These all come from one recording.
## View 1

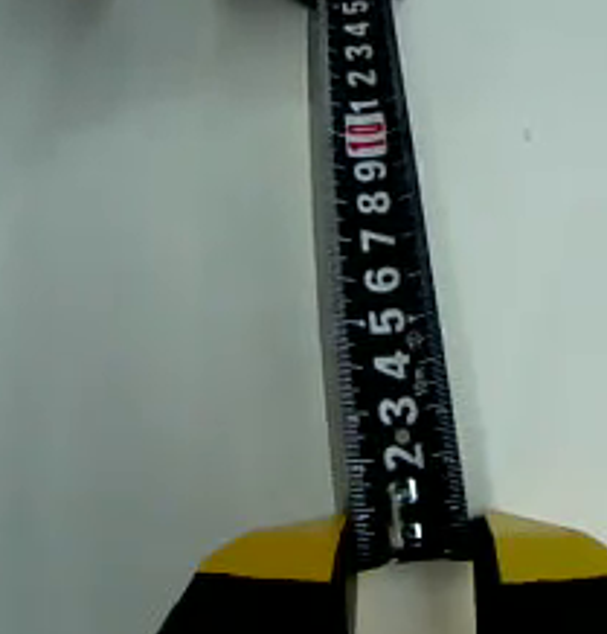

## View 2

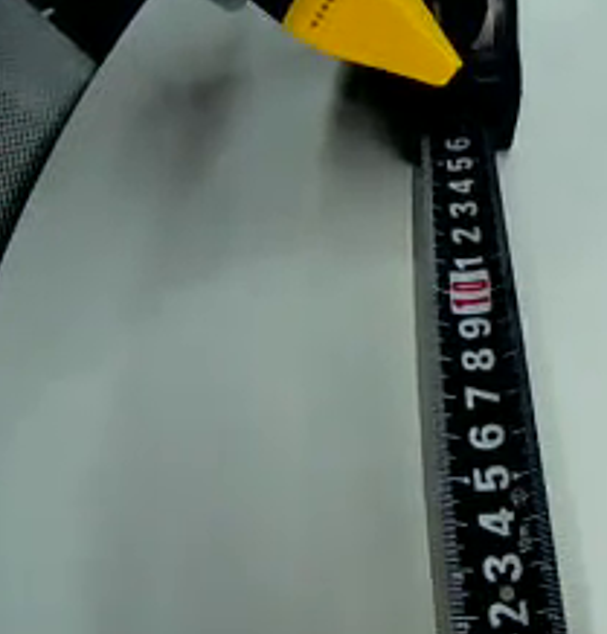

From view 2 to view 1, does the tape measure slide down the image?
no
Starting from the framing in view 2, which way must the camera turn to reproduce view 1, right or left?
right
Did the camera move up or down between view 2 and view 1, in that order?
down
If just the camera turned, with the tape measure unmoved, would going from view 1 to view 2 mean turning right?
no
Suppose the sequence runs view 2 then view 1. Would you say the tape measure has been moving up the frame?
yes
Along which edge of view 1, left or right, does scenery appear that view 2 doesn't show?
right
